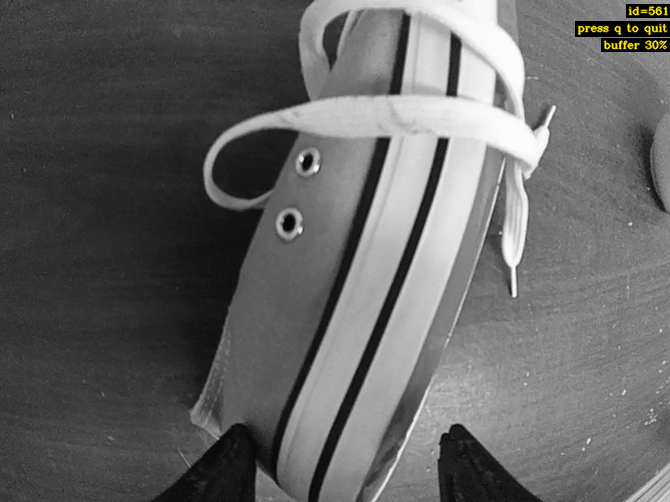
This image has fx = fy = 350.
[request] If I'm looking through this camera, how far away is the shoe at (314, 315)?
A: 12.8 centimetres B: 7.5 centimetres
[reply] B
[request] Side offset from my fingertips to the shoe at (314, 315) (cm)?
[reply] 0.7 centimetres left.
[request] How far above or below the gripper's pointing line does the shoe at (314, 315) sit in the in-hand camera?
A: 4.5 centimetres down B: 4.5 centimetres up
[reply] B
